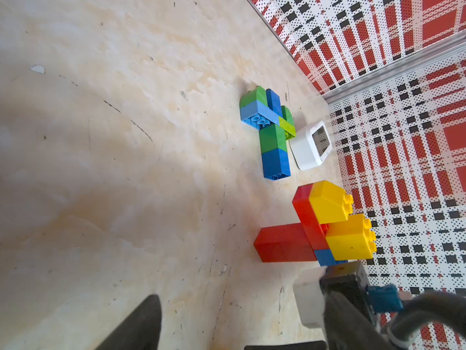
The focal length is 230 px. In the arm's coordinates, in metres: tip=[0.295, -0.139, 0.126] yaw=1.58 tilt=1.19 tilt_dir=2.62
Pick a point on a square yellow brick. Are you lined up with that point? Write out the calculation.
Square yellow brick: at (349, 235)
Going straight down, the gripper lands at: (115, 302)
Error right in the picture ≈ 0.165 m
Error up in the picture ≈ 0.055 m
Picture right, in the arm's axes = (cos(yaw), sin(yaw)) = (cos(1.58), sin(1.58)) = (-0.009, 1.000)
Picture up, in the arm's axes = (-sin(yaw), cos(yaw)) = (-1.000, -0.009)
Move = error right · picture right + error up · picture up = 0.165 · (-0.009, 1.000) + 0.055 · (-1.000, -0.009) = (-0.056, 0.165) m
Target = tip + move = (0.295, -0.139) + (-0.056, 0.165) = (0.239, 0.026) m
Length of the move = √((-0.056)² + 0.165²) = 0.174 m
Lined up (within 0.02 m)? 0.174 ≥ 0.02, so no
